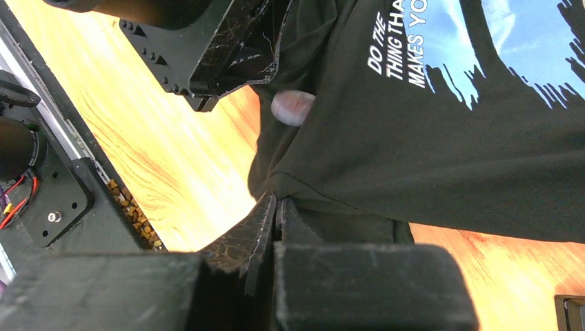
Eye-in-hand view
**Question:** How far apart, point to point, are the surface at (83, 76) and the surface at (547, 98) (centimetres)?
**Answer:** I'd say 41.6 cm.

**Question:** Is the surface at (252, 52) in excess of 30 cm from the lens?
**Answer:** no

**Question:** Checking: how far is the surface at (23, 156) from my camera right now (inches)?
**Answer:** Somewhere near 11.1 in.

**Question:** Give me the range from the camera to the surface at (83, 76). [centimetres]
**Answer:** Somewhere near 31.2 cm.

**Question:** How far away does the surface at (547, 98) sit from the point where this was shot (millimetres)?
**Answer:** 204 mm from the camera.

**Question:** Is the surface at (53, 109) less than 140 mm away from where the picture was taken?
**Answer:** no

